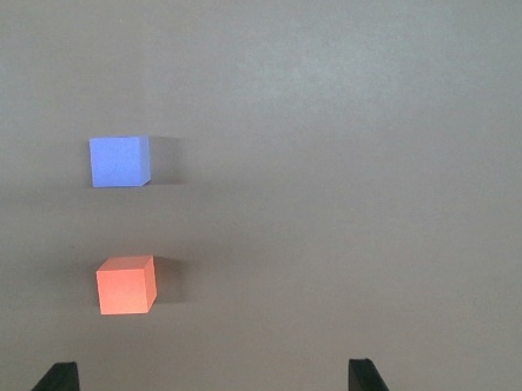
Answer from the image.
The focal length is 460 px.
If the picture were flipped upside down, would the blue block at pixel [119, 159] be above the orange block at pixel [127, 291]? no
Reading the photo right to left like a line of Arabic text, do you come to the blue block at pixel [119, 159] before or after the photo's centre? after
Sorting the image centre and the blue block at pixel [119, 159] by x ascending, which comes first, the object or the centre? the object
